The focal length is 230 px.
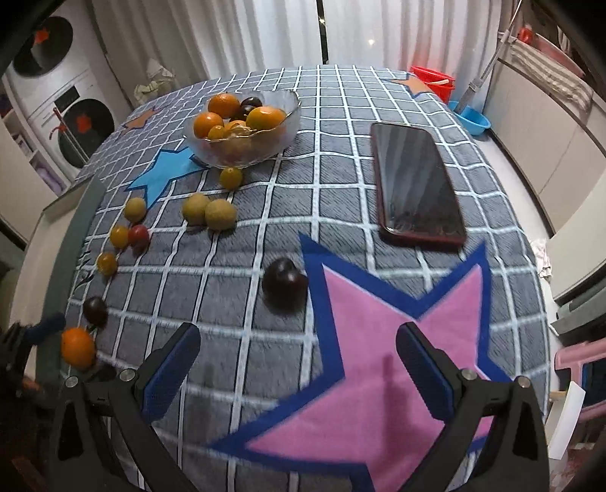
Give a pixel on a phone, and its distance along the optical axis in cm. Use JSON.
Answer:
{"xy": [417, 187], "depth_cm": 17.4}

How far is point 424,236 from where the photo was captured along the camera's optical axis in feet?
0.495

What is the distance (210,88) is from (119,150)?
0.240 meters

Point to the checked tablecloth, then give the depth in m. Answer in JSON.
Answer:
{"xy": [341, 114], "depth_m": 0.259}

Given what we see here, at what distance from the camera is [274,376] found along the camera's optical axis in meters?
0.125

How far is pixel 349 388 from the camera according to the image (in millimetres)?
117

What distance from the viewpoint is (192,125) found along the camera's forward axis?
0.204m

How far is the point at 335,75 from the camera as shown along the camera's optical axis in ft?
1.145

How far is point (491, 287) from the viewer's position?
0.129m

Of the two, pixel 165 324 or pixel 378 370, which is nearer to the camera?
pixel 378 370

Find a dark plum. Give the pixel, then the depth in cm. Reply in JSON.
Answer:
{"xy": [285, 283], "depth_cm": 13.3}

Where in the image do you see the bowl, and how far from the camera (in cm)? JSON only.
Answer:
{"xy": [246, 127], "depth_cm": 17.4}

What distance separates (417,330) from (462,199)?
15.3 cm

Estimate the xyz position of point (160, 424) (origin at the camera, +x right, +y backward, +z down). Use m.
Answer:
(-0.095, -0.110, 0.115)

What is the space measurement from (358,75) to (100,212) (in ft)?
1.670

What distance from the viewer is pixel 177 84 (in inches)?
46.43

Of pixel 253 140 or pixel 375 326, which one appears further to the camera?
pixel 253 140

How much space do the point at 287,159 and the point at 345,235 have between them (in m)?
0.107

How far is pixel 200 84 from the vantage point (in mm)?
426

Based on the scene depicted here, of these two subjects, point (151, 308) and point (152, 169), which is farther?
point (152, 169)

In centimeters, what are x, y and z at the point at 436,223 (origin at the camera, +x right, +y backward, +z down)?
(10.7, -15.5, -2.7)
